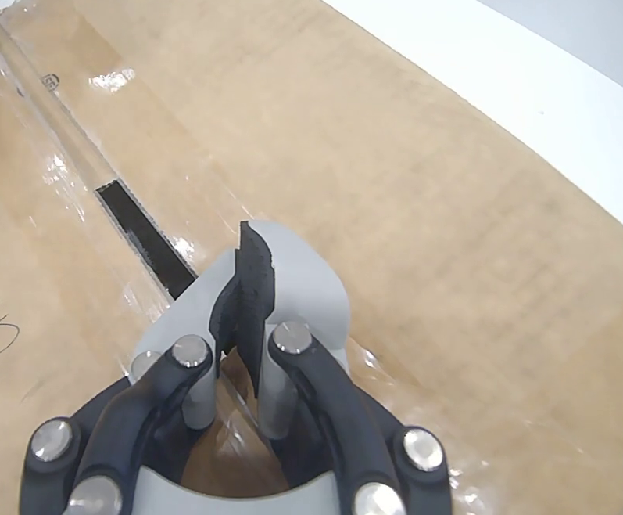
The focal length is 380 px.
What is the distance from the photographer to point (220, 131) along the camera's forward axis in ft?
0.46

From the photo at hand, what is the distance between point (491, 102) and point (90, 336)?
38.5cm

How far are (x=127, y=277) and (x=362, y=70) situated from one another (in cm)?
12.1

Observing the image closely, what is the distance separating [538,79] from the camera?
0.38 m

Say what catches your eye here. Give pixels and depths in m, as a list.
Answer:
- dark slit (141,235): 0.121 m

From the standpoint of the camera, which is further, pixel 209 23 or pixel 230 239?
pixel 209 23

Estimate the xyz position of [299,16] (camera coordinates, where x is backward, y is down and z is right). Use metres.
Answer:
(-0.163, -0.105, -0.005)

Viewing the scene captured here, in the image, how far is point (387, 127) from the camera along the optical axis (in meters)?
0.14

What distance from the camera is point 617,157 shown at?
351 millimetres

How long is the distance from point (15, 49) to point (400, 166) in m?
0.18

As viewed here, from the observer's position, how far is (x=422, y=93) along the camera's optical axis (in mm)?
150

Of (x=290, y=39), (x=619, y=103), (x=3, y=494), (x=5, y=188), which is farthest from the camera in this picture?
(x=619, y=103)

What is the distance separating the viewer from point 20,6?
0.16 metres

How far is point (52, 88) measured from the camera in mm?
141

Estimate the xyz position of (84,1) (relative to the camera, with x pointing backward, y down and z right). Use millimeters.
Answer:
(-162, -126, -110)

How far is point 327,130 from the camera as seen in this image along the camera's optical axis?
14.2cm

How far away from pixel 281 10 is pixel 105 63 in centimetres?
8.2
